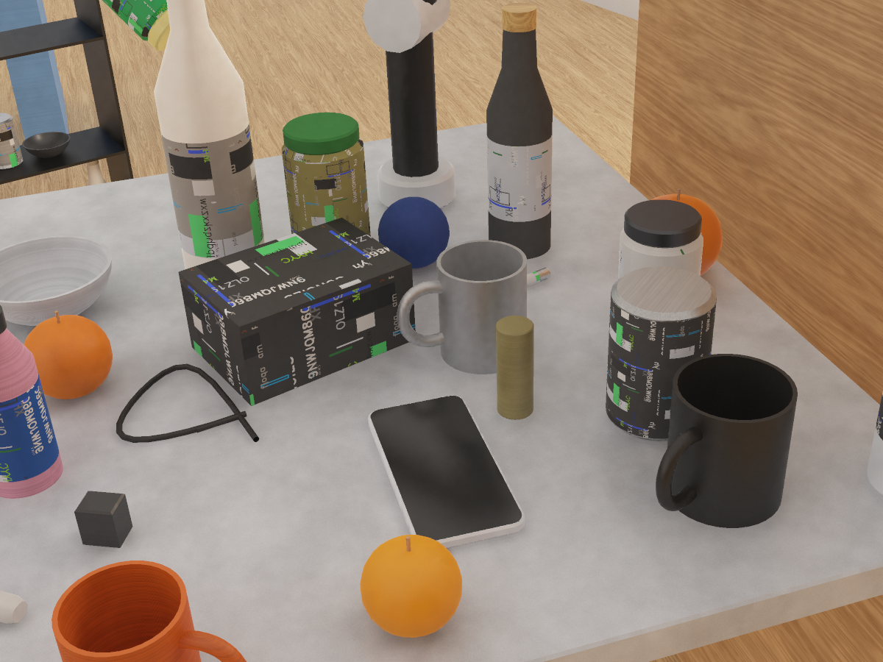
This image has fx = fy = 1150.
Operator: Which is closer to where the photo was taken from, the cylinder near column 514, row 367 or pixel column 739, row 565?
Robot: pixel column 739, row 565
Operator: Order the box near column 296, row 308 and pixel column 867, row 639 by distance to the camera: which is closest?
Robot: box near column 296, row 308
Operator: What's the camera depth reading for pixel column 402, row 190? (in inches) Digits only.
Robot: 46.1
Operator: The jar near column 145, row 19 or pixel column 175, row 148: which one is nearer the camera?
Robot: pixel column 175, row 148
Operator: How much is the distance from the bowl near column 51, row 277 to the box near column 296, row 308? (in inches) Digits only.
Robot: 12.3
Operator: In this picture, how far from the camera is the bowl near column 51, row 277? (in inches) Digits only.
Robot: 42.3
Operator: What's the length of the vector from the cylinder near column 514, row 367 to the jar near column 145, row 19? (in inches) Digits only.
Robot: 24.5
